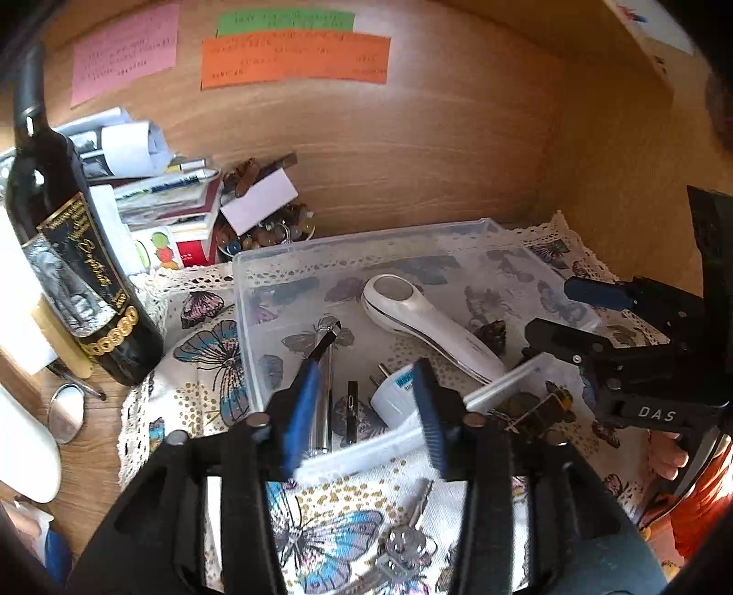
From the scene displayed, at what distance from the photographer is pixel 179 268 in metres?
0.211

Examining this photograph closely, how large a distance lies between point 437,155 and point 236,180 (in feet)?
0.858

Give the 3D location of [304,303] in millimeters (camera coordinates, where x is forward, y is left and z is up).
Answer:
(262, 59, -7)

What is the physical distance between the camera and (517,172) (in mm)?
402

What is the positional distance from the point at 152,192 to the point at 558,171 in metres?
0.549

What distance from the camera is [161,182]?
6.64 inches

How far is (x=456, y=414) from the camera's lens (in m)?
0.080

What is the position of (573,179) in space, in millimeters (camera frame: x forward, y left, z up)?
(337, -336, 190)

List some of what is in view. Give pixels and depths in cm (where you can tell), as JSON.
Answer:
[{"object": "bin", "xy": [367, 240], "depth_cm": 23.0}, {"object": "bottle", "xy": [69, 256]}]

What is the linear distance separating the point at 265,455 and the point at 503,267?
0.352 metres

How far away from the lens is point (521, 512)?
0.424 feet

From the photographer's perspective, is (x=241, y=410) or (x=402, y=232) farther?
(x=402, y=232)

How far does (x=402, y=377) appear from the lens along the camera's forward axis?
16.7cm

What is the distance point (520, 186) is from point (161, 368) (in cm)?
56.8

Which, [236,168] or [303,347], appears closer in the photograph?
[303,347]

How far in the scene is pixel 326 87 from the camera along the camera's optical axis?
244 millimetres

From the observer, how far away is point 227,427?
16.4cm

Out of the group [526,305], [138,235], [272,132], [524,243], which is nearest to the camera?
[138,235]
